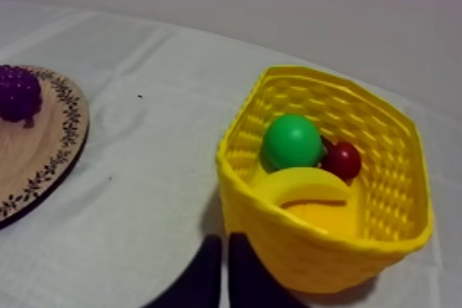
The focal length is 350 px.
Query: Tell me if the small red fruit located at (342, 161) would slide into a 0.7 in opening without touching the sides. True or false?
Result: False.
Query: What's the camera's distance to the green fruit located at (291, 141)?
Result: 14.0 in.
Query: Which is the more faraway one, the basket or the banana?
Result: The banana.
